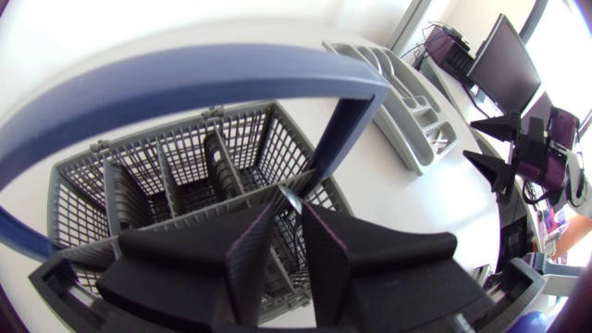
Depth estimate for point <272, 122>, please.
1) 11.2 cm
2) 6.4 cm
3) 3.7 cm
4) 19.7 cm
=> 4) 19.7 cm
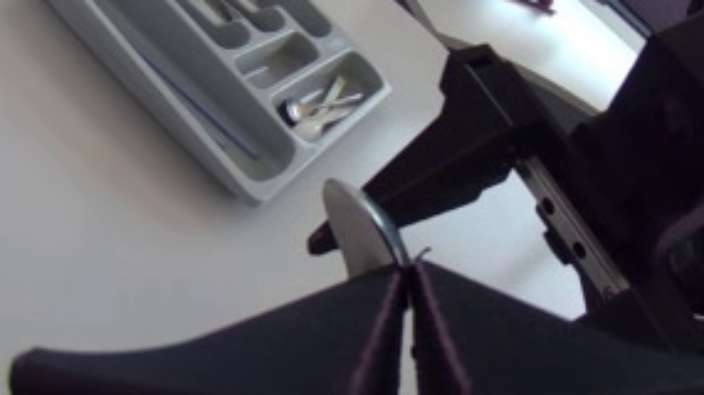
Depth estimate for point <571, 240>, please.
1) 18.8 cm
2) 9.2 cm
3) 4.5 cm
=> 1) 18.8 cm
